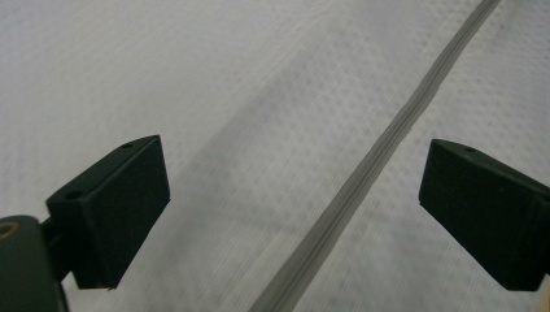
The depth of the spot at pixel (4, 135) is 15 centimetres.
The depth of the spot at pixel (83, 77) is 17 centimetres.
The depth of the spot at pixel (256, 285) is 13 centimetres.
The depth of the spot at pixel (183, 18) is 20 centimetres.
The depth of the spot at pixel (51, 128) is 16 centimetres.
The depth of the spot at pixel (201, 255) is 13 centimetres.
